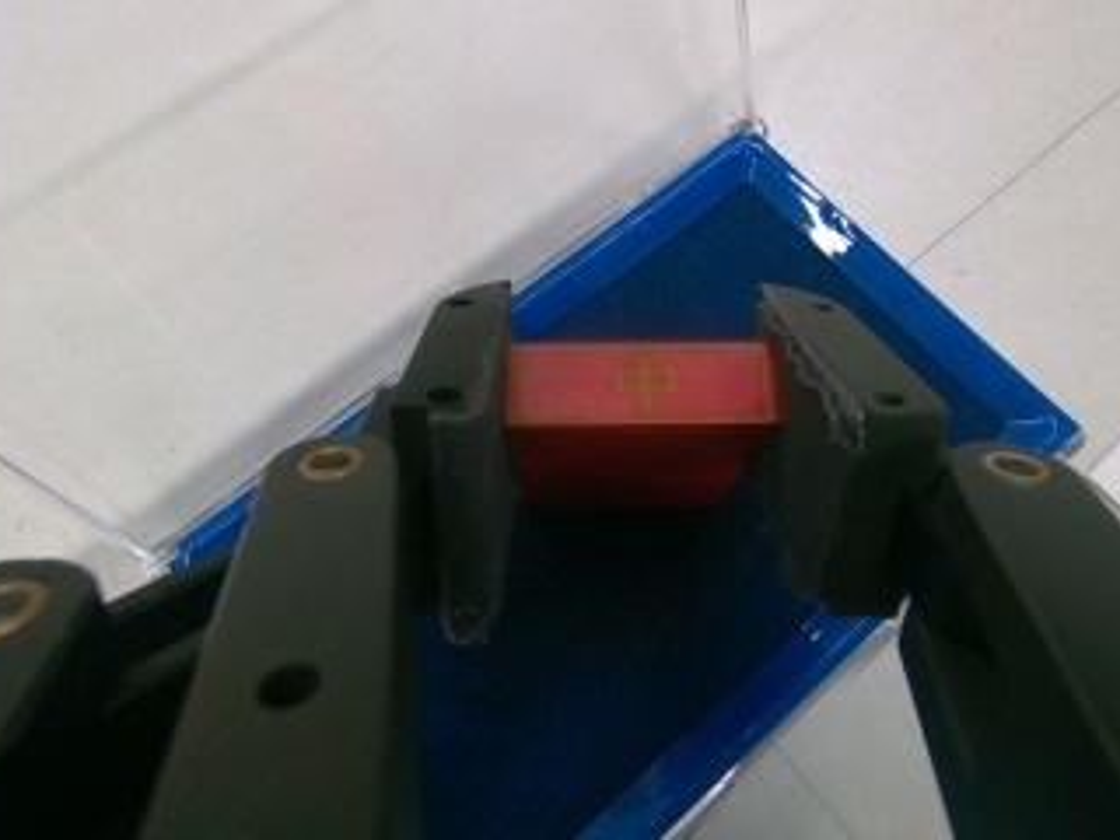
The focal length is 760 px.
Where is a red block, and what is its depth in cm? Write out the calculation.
Location: (642, 418)
Edges: (509, 423), (778, 423)
Size in pixels = 778 - 509 = 269 px
Physical size ≈ 3.1 cm
Distance = focal length * physical size / size in pixels = 760 * 3.1 / 269 = 8.8 cm
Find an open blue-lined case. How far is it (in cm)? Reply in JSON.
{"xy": [957, 376], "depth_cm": 13.4}
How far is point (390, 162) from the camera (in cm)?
16.8
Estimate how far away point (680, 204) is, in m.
0.14
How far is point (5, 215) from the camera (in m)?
0.16
